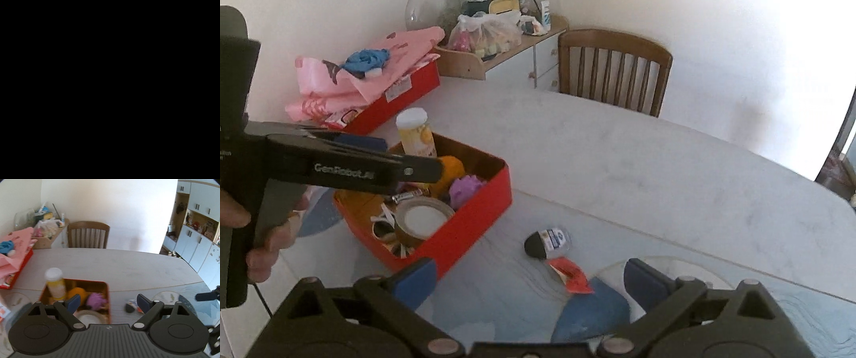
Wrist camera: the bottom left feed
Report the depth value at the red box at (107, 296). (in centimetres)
approximately 27 centimetres

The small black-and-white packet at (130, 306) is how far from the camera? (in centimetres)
approximately 30 centimetres

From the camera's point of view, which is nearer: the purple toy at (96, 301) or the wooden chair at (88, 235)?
the purple toy

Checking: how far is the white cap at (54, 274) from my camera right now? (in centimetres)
approximately 22 centimetres

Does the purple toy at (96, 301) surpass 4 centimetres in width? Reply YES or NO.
YES

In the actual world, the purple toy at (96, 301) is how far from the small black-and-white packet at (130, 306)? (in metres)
approximately 0.11 metres

